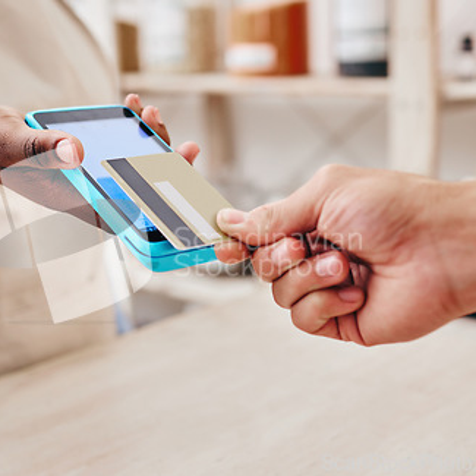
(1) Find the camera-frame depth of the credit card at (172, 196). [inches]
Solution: ~22.8 inches
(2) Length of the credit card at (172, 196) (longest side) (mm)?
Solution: ~79 millimetres
